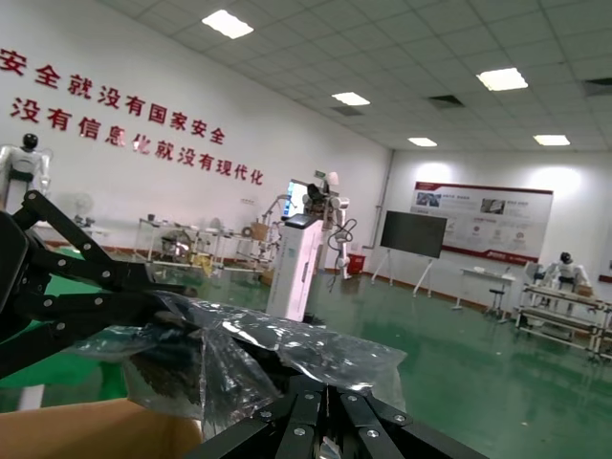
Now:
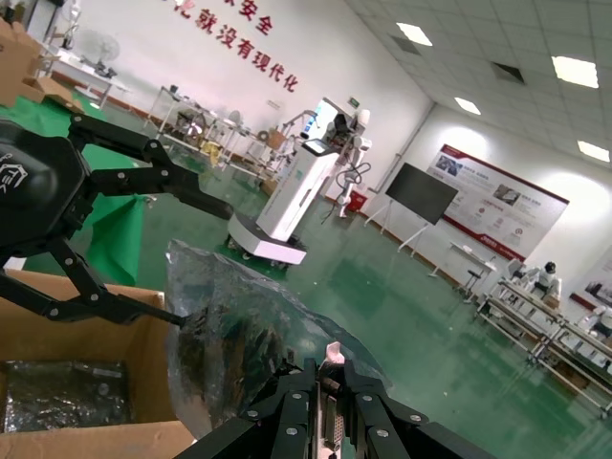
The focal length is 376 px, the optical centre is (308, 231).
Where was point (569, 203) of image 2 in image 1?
[553, 192]
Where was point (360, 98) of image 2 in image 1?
[324, 169]
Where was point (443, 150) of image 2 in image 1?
[417, 188]
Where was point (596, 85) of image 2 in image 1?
[525, 84]
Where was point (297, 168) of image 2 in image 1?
[288, 247]
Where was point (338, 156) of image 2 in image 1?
[322, 222]
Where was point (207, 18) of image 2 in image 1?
[164, 148]
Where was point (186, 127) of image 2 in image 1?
[173, 249]
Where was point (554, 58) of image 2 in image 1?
[478, 76]
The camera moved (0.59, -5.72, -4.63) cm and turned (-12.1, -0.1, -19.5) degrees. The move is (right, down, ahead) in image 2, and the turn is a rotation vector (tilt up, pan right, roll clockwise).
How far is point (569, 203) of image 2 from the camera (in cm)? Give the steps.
Same point in image 1: (553, 192)
Lens distortion: small
With the camera's turn undone = (553, 192) rotated by (12.1, 0.1, 19.5) degrees = (572, 198)
Shift in y = 198 - 203 = -5 px, too small to triangulate
Estimated depth ≈ 795.0 cm
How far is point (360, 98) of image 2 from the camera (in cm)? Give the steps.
Same point in image 1: (324, 169)
Lens distortion: small
With the camera's turn undone = (324, 169) rotated by (12.1, 0.1, 19.5) degrees = (360, 95)
Shift in y = 95 - 98 = -3 px, too small to triangulate
Estimated depth ≈ 906.2 cm
